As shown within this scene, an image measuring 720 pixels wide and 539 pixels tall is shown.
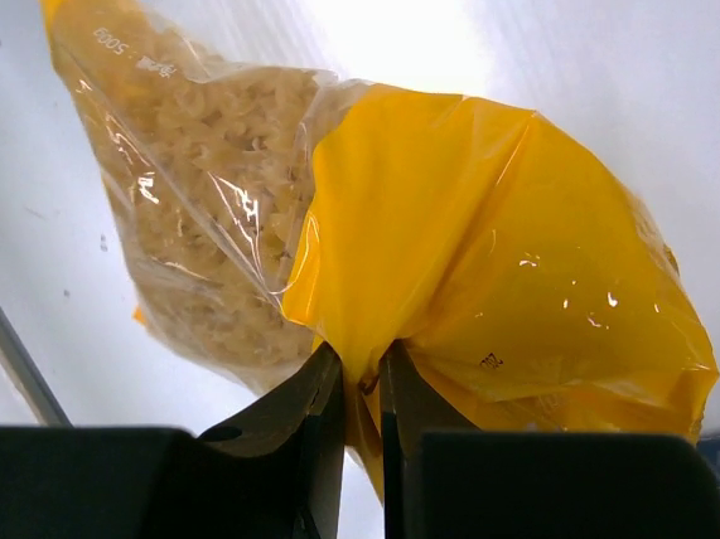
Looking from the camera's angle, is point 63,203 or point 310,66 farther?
point 63,203

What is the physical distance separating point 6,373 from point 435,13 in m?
0.32

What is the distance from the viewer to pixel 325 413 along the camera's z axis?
0.09 metres

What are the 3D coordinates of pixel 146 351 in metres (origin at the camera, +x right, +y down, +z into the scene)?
(-0.124, 0.048, 0.293)

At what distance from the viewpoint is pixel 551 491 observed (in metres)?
0.03

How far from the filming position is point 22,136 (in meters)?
0.28

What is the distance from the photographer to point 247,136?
0.557 feet

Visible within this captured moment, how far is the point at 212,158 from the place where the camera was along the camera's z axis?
170 mm

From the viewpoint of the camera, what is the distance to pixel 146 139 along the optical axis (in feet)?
0.57

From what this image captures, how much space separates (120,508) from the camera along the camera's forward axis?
1.23 inches

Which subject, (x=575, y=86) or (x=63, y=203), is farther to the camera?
(x=63, y=203)

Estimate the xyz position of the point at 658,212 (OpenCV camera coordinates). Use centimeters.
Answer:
(14.4, -2.8, 23.0)

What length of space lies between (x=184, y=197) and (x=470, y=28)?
15.4 centimetres

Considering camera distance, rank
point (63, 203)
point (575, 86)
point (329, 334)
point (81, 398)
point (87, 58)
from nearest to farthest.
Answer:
point (329, 334), point (87, 58), point (575, 86), point (63, 203), point (81, 398)

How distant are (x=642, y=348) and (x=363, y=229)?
0.08 meters

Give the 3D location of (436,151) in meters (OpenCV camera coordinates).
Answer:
(0.021, -0.032, 0.134)

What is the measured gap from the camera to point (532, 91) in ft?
0.76

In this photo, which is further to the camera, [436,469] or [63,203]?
[63,203]

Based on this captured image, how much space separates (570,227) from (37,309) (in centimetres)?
30.3

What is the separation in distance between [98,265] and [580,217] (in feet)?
0.86

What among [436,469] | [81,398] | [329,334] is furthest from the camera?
[81,398]

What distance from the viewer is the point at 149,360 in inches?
11.56
